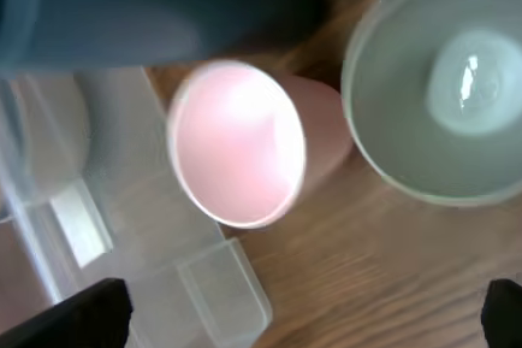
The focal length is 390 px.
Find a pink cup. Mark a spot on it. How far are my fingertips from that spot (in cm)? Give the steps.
Where the fingertips would meet: at (300, 303), depth ≈ 9.5 cm
Pink cup: at (260, 141), depth ≈ 22.9 cm
Forward = object depth - fingertip depth = 22.9 - 9.5 = 13.4 cm
Right of the fingertips ≈ -2.4 cm
Down from the fingertips ≈ -4.5 cm
Distance = √(forward² + right² + down²) = √(13.4² + (-2.4)² + (-4.5)²) = 14.3 cm
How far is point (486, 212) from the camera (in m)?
0.21
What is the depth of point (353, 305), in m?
0.26
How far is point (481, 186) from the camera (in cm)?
13.8
